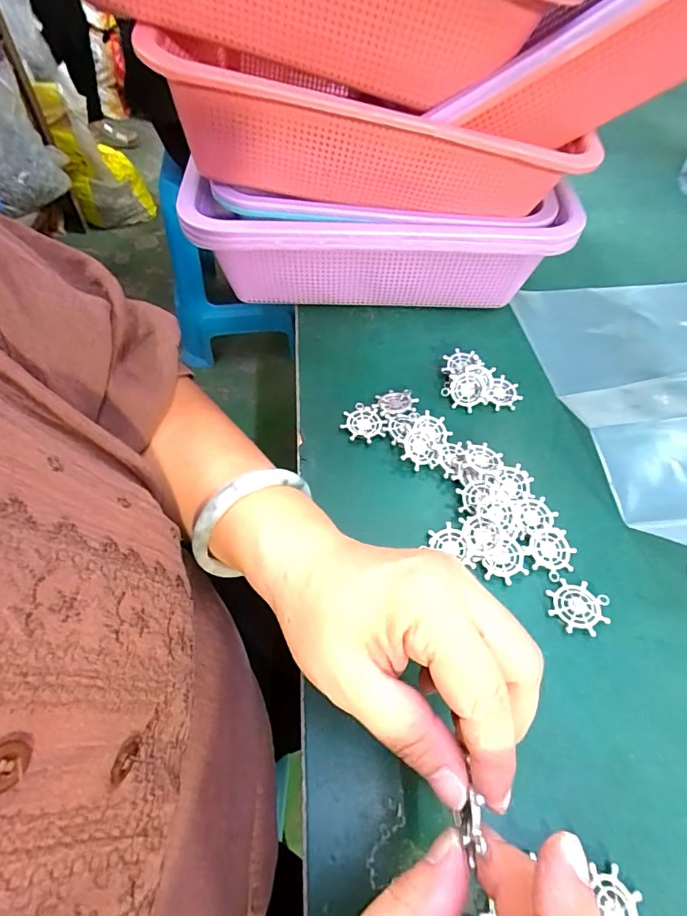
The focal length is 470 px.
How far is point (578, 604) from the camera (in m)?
0.270
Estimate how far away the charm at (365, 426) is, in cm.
34.0
